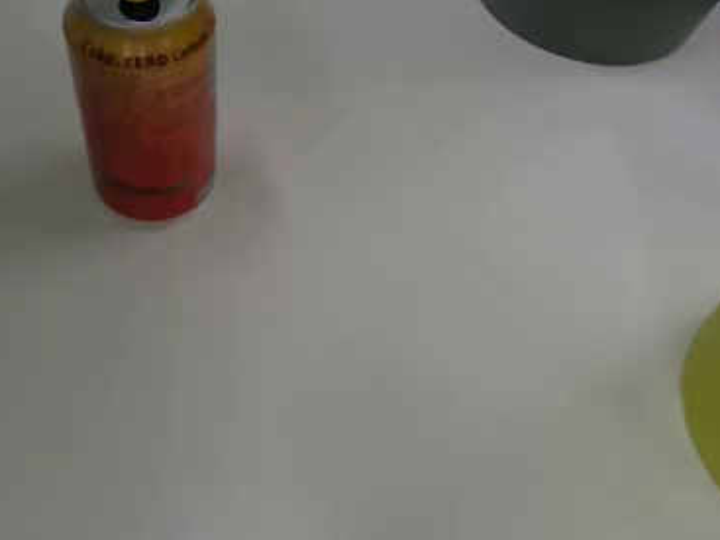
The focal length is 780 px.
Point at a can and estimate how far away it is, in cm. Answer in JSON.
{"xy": [142, 42], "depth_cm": 30.7}
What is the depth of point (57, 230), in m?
0.397
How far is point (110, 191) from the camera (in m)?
0.388
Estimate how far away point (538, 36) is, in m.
0.495
